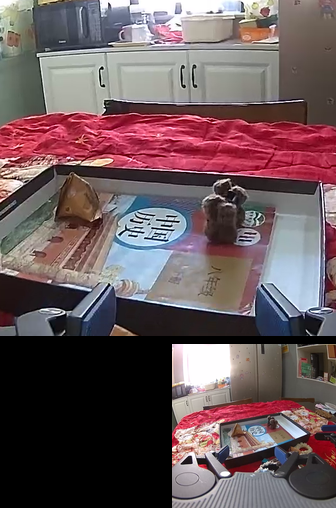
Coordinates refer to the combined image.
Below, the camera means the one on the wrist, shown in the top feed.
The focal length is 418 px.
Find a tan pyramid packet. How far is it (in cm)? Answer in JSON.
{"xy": [78, 200], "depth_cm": 42.2}
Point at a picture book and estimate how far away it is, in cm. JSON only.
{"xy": [167, 253], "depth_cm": 37.6}
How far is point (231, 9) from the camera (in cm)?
200.5
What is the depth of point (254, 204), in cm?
44.2
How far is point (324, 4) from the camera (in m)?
1.30
